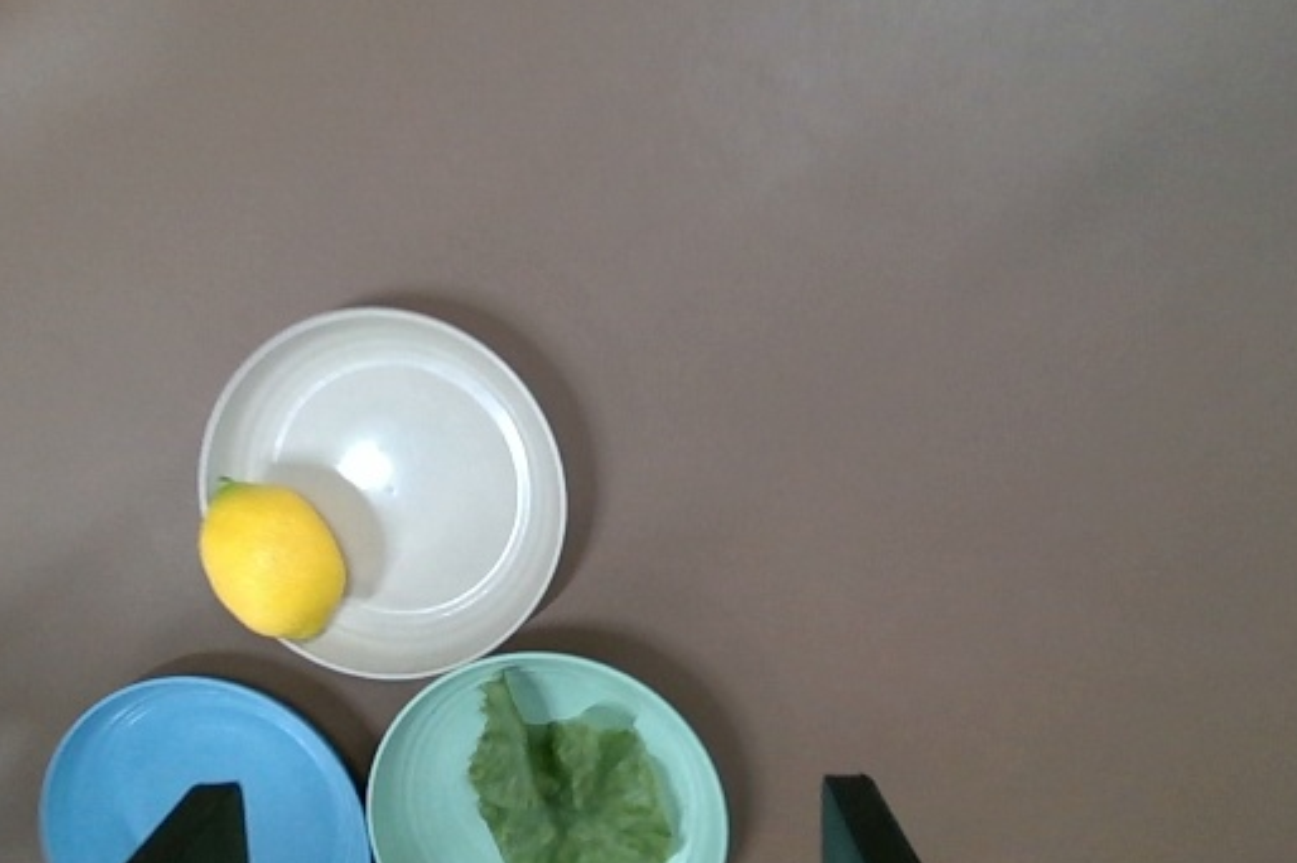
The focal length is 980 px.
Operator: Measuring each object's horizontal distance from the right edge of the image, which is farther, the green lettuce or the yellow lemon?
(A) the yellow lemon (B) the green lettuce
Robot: A
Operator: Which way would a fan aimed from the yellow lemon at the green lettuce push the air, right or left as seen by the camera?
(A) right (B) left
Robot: A
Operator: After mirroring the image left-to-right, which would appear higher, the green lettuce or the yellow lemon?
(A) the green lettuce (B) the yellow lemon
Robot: B
